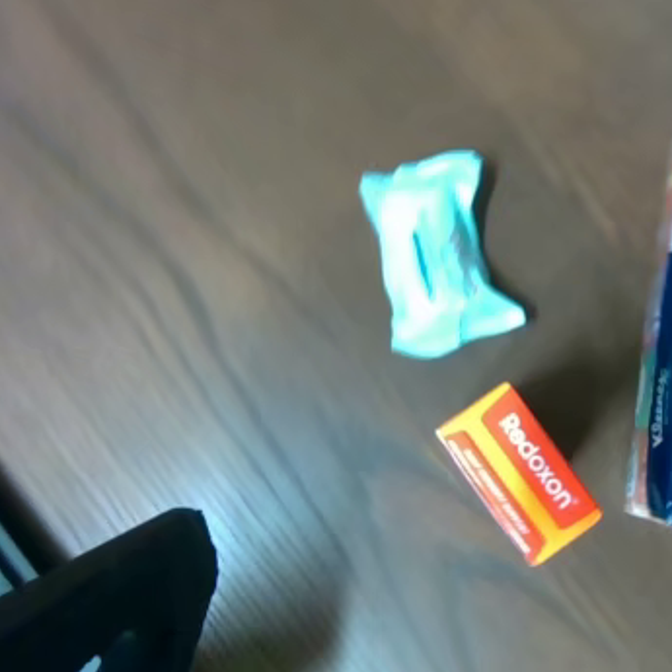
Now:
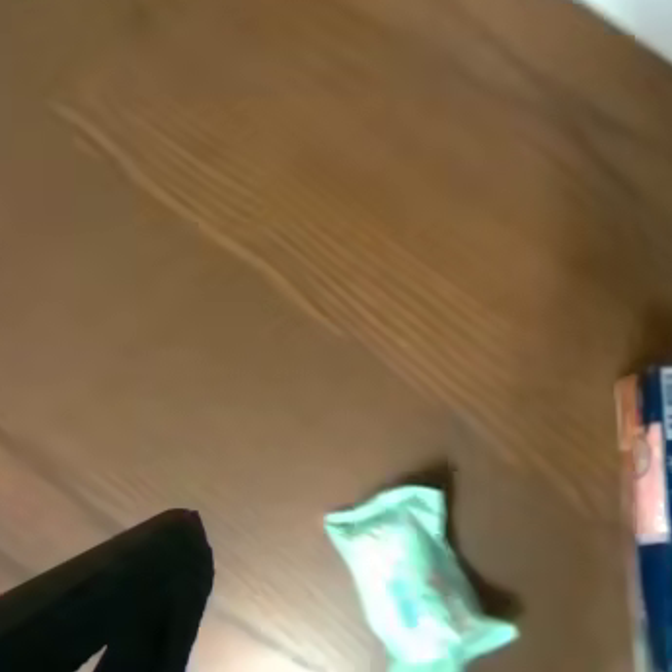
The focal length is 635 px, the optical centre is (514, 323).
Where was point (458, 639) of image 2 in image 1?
[467, 306]
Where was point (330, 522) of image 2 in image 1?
[366, 181]
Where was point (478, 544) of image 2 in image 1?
[500, 243]
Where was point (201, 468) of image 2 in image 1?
[252, 106]
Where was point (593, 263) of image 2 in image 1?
out of view
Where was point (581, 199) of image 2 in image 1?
out of view
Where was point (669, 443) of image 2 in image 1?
out of view
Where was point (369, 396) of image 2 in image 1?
[429, 83]
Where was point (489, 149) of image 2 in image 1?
out of view
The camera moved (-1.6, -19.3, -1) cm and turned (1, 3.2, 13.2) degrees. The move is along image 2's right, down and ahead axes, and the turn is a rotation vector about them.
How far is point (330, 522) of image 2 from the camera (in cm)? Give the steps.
Match in image 1: (366, 181)
Lens distortion: small
Corrected for the turn = (366, 181) rotated by (-1, -3.2, -13.2) degrees = (301, 232)
Shift in y = 232 − 522 = -290 px
Pixels from centre = 232 − 323 = -91 px
Depth = (focal length × move down − pixels from centre × move ahead) ÷ shift = (635 × (-19.3) − (-91) × (-1)) ÷ (-290) = (-12255.5 − 91) ÷ (-290) = -12346.5 ÷ (-290) = 42.6 cm
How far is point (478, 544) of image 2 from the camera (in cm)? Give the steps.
Match in image 1: (500, 243)
Lens distortion: small
Corrected for the turn = (500, 243) rotated by (-1, -3.2, -13.2) degrees = (448, 263)
Shift in y = 263 − 544 = -281 px
Pixels from centre = 263 − 323 = -60 px
Depth = (focal length × move down − pixels from centre × move ahead) ÷ shift = (635 × (-19.3) − (-60) × (-1)) ÷ (-281) = (-12255.5 − 60) ÷ (-281) = -12315.5 ÷ (-281) = 43.8 cm
